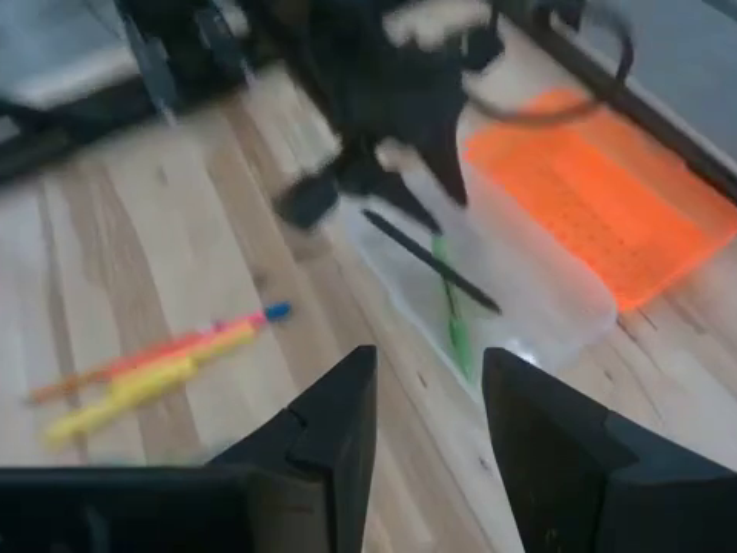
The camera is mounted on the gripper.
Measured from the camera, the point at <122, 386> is 43.4 cm away.
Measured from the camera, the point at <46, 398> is 44.6 cm away.
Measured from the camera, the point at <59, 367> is 46.1 cm away.
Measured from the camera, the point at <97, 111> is 60.5 cm away.
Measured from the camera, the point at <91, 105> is 61.4 cm away.
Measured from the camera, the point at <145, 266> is 50.3 cm away.
